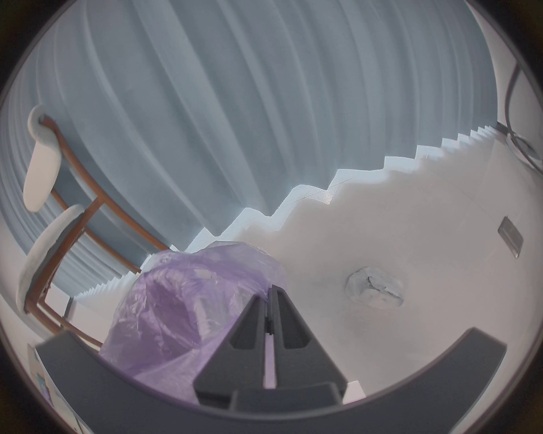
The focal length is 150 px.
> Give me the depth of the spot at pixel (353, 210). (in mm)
382 millimeters.
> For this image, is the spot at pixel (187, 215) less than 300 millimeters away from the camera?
No.
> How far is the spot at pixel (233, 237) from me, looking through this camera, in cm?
49.0 centimeters.
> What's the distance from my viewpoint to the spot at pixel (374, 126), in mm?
355 millimeters.
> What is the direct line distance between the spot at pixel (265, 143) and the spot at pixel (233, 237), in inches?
12.5 inches.
